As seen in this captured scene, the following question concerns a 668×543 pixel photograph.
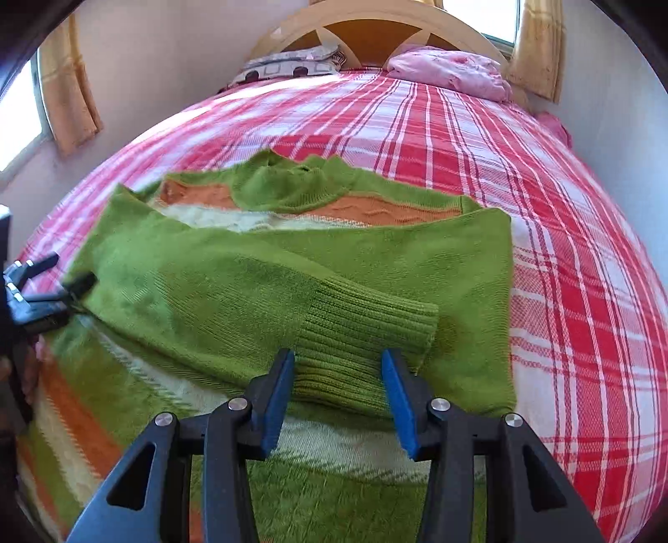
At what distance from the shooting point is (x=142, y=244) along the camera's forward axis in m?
0.17

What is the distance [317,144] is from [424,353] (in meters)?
0.29

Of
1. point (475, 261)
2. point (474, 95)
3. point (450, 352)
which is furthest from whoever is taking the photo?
point (474, 95)

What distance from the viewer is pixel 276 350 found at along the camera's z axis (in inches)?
4.73

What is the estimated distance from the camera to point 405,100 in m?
0.48

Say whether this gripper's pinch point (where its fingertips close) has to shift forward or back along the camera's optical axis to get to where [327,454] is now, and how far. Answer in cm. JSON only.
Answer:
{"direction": "back", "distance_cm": 3.3}

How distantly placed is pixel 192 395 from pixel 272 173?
0.659 ft

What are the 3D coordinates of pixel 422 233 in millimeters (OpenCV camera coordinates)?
(63, -40, 177)

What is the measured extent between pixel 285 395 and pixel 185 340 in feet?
0.25

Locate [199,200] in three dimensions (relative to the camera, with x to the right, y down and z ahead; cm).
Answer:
(-14.7, -9.4, 23.7)

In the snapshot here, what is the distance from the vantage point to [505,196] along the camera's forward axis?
22.9cm

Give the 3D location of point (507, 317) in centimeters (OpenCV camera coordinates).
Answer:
(9.6, 1.7, 12.0)

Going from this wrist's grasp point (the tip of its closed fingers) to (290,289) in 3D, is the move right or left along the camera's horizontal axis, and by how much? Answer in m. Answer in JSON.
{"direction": "left", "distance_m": 0.025}

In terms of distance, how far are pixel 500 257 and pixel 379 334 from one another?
4.06 inches

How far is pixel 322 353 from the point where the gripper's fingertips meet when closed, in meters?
0.01

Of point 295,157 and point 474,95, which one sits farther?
point 474,95

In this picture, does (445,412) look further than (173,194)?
No

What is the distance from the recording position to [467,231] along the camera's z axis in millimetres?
166

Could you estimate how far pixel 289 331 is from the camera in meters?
0.12

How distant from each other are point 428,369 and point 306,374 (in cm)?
5.7

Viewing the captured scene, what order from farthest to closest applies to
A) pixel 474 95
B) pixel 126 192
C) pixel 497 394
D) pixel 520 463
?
pixel 474 95
pixel 126 192
pixel 497 394
pixel 520 463

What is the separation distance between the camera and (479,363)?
0.11 meters

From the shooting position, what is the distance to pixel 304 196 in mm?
215

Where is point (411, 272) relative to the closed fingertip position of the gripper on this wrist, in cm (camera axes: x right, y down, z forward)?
(4.5, -4.5, 2.4)

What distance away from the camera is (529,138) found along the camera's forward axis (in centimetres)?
40.4

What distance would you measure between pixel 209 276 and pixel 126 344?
80 millimetres

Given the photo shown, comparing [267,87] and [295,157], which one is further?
[267,87]
